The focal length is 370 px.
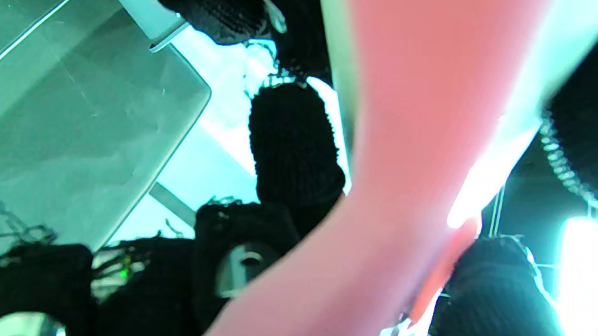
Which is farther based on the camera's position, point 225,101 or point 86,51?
point 225,101

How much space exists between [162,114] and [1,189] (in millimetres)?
204

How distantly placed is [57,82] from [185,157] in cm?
17.5

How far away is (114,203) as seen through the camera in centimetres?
43.1

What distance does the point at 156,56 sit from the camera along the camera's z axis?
1.618 feet

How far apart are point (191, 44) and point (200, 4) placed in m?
0.488

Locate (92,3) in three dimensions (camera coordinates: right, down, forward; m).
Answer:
(-0.257, -0.205, 0.443)

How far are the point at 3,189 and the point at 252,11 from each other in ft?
1.337

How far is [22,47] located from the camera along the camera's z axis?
1.272 ft

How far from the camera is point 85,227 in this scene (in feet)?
1.333

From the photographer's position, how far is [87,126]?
423 millimetres

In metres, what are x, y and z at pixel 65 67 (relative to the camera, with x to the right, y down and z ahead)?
(-0.273, -0.118, 0.415)

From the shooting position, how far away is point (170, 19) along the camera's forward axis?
39.3 cm

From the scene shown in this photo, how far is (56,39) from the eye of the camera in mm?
412

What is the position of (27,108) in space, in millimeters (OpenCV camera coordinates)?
(-298, -65, 384)

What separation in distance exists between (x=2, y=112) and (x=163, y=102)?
183 millimetres

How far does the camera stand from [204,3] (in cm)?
8.1

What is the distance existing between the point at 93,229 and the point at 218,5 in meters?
0.411

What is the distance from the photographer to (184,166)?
0.499 metres
